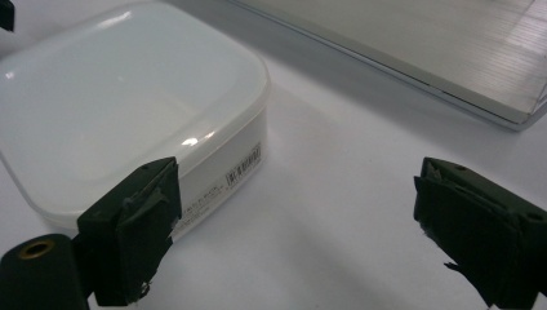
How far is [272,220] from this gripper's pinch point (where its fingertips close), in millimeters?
58

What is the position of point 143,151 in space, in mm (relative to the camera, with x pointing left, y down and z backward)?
(85, -2, -183)

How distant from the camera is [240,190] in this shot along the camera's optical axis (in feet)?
0.563

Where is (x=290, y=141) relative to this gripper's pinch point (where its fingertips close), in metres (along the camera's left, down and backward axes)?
(-0.003, -0.016, -0.079)

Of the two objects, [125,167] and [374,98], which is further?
[374,98]

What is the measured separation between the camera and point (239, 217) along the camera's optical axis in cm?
16.2

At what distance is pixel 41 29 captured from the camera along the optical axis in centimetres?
27.9

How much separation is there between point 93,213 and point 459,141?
0.676 ft

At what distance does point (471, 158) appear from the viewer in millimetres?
177

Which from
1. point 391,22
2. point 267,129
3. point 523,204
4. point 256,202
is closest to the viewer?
point 523,204

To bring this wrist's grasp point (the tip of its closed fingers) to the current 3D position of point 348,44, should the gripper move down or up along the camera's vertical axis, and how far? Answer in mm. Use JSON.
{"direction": "up", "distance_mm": 97}

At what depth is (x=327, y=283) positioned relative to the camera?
0.462ft

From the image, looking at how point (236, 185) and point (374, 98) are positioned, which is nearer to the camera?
point (236, 185)

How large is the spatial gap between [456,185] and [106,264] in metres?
0.089

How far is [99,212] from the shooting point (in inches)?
2.50

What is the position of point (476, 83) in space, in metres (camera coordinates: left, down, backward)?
(-0.142, -0.050, -0.194)

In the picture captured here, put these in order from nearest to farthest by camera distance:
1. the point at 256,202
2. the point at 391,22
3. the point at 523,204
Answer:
the point at 523,204 < the point at 256,202 < the point at 391,22

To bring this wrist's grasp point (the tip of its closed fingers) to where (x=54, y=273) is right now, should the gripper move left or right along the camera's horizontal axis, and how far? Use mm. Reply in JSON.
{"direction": "left", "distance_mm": 51}

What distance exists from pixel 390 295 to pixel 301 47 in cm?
20.1

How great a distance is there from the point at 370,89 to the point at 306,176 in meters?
0.092

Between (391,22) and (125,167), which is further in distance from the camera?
(391,22)

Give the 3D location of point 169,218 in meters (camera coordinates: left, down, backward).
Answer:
(0.030, 0.019, -0.082)

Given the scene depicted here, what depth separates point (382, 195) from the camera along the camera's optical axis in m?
0.166

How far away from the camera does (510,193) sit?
0.225 feet

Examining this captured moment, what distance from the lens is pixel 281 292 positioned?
0.139 metres

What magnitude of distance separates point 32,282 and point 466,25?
303mm

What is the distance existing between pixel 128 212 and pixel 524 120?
0.758 ft
